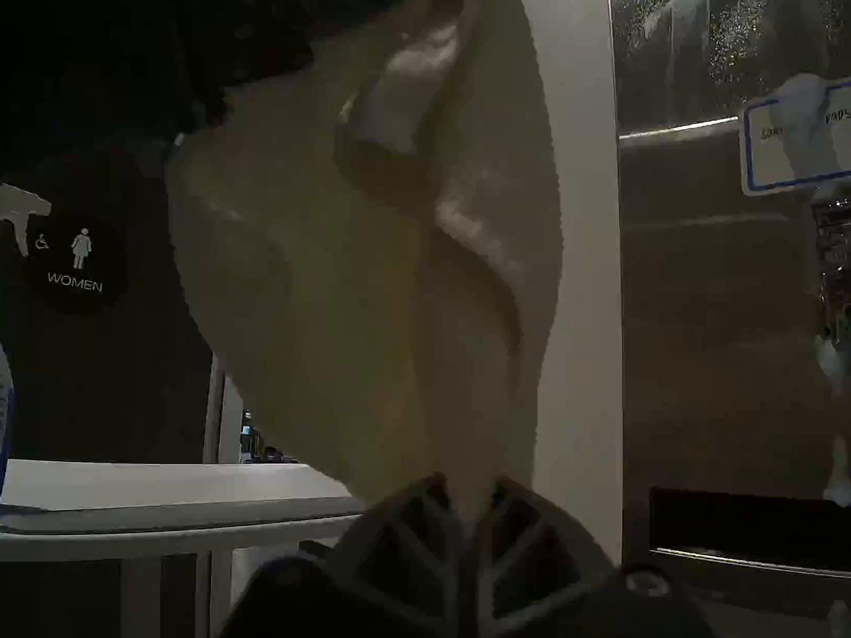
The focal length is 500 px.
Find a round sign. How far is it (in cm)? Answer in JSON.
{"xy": [76, 252], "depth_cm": 135.8}
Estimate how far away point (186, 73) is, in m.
0.10
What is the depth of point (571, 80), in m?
0.43
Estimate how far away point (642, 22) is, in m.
0.32
